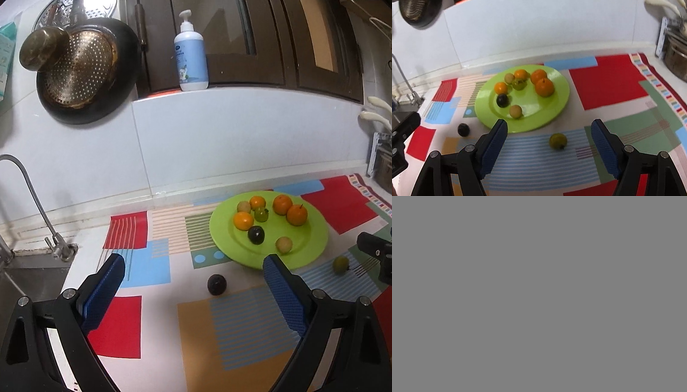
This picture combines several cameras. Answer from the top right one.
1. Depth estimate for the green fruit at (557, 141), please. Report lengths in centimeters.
19.2 cm
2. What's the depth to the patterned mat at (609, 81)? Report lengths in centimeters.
32.0 cm
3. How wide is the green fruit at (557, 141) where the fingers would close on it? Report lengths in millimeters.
28 mm
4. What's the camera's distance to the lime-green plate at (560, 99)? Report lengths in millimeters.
268 mm
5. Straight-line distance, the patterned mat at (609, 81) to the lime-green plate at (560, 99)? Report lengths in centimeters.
14.3 cm
